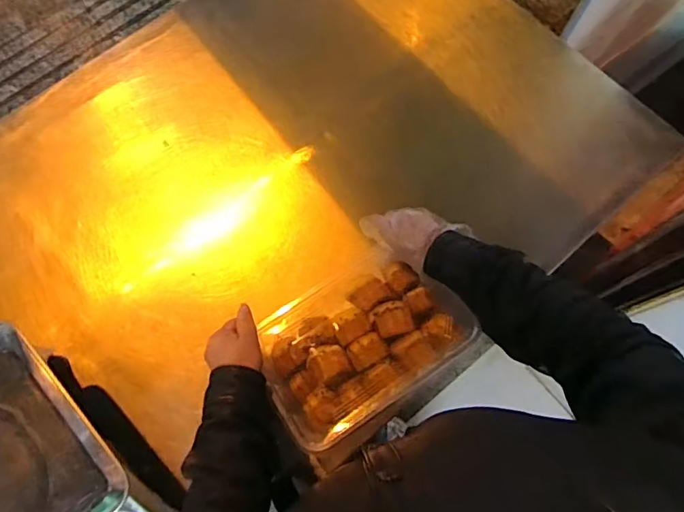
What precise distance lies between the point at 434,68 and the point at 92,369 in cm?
62.9

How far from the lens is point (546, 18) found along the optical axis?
1.712 metres

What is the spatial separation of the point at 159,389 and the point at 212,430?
186mm

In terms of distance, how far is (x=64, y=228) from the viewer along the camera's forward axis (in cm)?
69.2

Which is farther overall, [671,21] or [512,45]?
[671,21]

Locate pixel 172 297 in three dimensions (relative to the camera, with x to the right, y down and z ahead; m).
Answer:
(-0.223, 0.054, 0.662)

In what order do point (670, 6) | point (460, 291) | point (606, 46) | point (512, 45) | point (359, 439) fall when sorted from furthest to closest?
point (670, 6)
point (606, 46)
point (512, 45)
point (359, 439)
point (460, 291)

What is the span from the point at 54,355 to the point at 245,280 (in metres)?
0.253

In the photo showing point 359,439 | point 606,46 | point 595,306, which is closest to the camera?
point 595,306

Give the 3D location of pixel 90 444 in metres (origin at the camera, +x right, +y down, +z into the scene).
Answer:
(-0.245, 0.183, 0.489)

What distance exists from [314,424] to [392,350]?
0.117 meters

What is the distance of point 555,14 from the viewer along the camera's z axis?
1.688m

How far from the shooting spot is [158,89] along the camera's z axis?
765mm

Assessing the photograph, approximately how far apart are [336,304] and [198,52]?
0.470m

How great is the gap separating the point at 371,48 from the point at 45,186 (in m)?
0.519

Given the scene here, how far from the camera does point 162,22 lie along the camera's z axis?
802 millimetres

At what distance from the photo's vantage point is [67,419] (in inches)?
19.54

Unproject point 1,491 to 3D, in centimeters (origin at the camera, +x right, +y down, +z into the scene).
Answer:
(-32.7, 22.7, 48.4)

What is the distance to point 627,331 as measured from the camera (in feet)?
1.423

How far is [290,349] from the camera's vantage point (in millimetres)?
573

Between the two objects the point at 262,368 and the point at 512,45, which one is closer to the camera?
the point at 262,368

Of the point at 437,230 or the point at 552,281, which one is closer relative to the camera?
the point at 552,281

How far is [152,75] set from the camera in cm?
77.2
